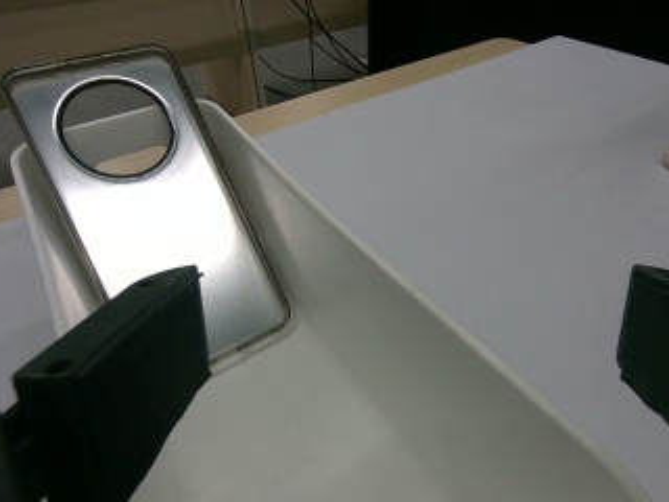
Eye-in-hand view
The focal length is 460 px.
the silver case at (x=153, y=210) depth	239 mm
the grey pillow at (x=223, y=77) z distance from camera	Grey pillow not visible
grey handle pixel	Not visible
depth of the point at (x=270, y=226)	234 mm
